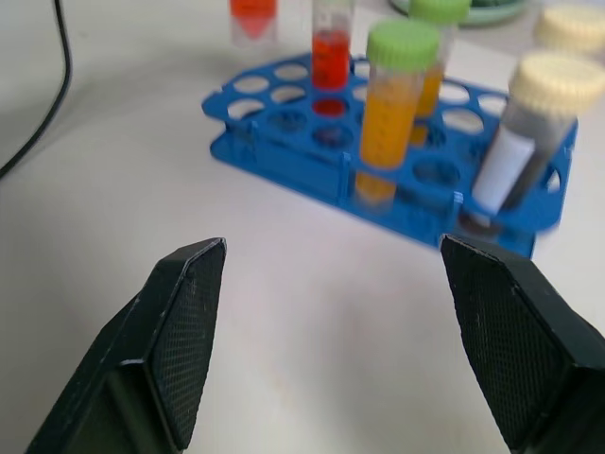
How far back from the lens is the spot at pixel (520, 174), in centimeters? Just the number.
18.7
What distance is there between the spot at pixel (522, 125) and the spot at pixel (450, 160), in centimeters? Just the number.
6.1
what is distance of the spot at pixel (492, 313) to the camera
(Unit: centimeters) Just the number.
7.5
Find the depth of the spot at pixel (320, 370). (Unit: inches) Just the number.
7.4
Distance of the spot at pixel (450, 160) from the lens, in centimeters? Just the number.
23.2
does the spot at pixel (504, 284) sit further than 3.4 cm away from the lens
Yes.
